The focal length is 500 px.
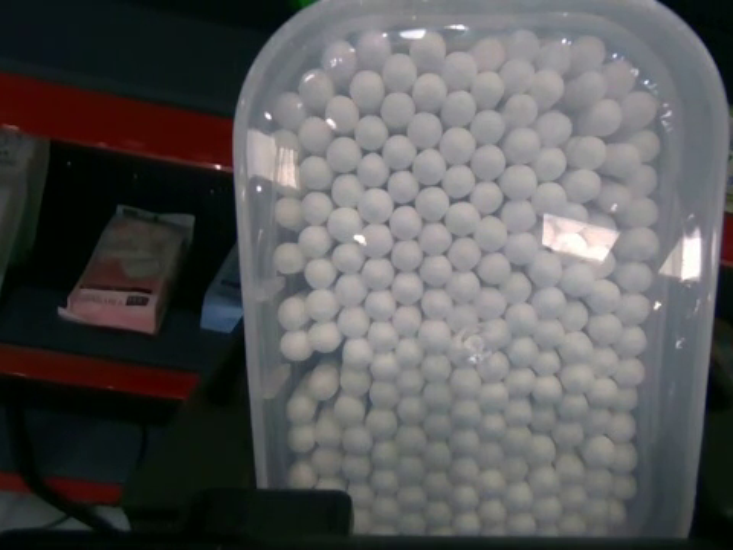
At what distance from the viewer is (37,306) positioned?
2.351 feet

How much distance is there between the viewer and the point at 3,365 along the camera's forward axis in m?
0.680

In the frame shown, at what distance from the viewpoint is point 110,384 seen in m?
0.675

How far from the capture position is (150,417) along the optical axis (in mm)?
986

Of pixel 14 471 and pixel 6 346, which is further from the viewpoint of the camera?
pixel 14 471

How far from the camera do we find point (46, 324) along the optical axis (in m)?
0.697

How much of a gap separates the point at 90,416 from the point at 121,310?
1.339 feet

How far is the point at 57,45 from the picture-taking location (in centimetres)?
37.6

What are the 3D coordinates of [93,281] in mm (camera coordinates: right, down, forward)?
(-371, 10, 716)

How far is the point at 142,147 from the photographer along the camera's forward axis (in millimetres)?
367

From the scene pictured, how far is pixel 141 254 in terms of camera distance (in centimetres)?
75.2

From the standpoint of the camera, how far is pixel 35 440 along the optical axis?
0.943m

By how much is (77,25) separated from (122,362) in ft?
1.384

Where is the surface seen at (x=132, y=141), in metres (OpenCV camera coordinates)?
(-0.164, -0.094, 0.367)

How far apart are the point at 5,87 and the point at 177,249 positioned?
0.415 metres

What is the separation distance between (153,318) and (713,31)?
30.97 inches

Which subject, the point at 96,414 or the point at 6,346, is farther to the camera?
the point at 96,414

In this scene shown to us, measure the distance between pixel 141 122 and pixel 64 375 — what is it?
45.7 centimetres

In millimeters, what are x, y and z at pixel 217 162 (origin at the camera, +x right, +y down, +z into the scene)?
(-105, -80, 366)

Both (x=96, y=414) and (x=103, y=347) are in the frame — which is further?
(x=96, y=414)

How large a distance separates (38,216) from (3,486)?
1.631 ft
